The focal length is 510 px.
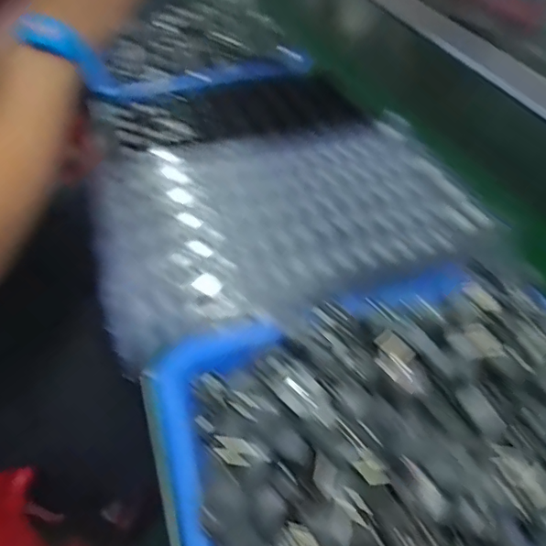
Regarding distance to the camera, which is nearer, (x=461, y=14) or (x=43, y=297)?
(x=43, y=297)

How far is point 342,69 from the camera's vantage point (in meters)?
2.188

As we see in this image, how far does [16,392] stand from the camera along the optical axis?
22.99 inches

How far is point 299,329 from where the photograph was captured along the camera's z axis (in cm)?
41.1

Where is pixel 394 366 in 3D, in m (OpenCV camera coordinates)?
(0.081, 0.062, 0.338)

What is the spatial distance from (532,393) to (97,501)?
72.0 cm

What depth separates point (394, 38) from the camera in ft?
6.810

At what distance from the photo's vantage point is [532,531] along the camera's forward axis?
0.310 meters

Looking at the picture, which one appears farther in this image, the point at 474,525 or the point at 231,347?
the point at 231,347

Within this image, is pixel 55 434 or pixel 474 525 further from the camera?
pixel 55 434

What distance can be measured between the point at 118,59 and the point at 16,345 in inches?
19.00

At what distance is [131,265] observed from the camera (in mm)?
433

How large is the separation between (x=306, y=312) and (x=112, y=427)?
15.29 inches

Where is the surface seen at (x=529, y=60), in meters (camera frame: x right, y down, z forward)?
(0.616, -0.508, 1.222)

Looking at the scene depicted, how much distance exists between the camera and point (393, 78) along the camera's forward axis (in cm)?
214.9

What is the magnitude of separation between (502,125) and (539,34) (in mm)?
213

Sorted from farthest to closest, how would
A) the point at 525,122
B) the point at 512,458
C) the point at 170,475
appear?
the point at 525,122 > the point at 170,475 > the point at 512,458

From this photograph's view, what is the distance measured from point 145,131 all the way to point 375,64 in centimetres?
172.4

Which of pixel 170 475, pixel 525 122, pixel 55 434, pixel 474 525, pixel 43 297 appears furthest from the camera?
pixel 525 122

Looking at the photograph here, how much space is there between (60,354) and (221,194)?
10.58 inches

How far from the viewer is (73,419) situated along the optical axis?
63.9cm

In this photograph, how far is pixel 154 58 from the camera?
2.697 ft

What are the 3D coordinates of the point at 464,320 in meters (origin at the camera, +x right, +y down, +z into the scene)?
(0.134, 0.033, 0.356)
